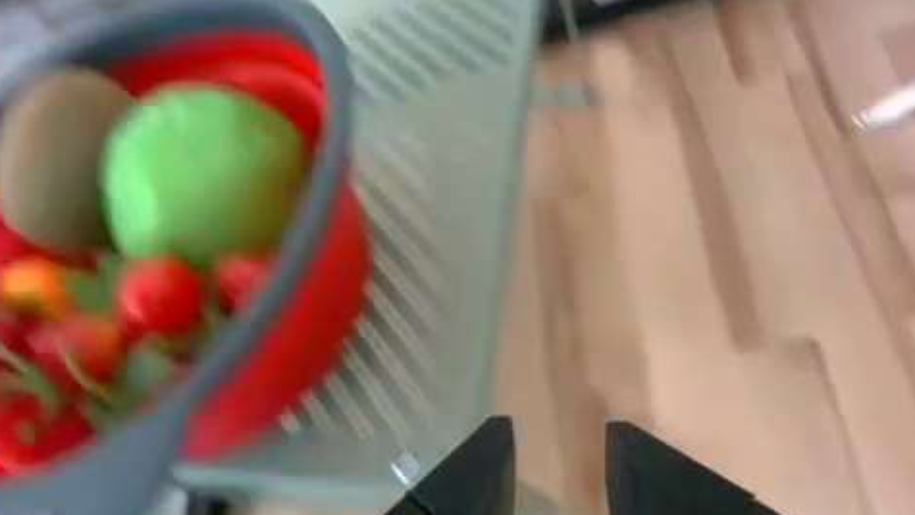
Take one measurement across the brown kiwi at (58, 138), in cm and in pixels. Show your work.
Actual size ~ 6.8 cm
Opposite edges: (38, 245), (72, 68)
Size in pixels = sqrt((72 - 38)**2 + (245 - 68)**2) = 180 px
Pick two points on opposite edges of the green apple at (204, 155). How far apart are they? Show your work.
Actual size ~ 6.4 cm
Opposite edges: (196, 260), (210, 87)
Size in pixels = sqrt((210 - 196)**2 + (260 - 87)**2) = 174 px
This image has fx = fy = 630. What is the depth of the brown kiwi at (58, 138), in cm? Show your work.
Distance from the camera = focal length * actual size / size in pixels = 630 * 6.8 / 180 = 23.8 cm
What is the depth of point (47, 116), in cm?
23.0
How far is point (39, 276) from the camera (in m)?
0.23
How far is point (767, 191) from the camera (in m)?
0.37
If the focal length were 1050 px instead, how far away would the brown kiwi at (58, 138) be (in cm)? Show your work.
Distance from the camera = focal length * actual size / size in pixels = 1050 * 6.8 / 180 = 39.7 cm
